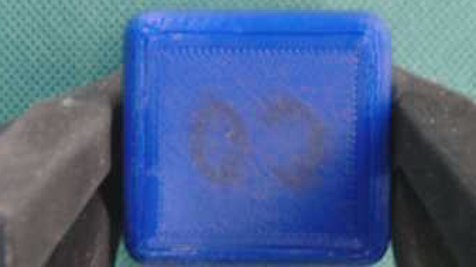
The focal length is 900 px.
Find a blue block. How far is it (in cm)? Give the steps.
Position in the image: (256, 141)
Edge pixels: (123, 139), (389, 139)
Apparent size = 389 - 123 = 266 px
True size: about 3.9 cm
Distance from the camera = focal length * true size / apparent size = 900 * 3.9 / 266 = 13.2 cm
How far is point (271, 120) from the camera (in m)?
0.13
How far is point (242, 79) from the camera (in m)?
0.13
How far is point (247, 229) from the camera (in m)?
0.13
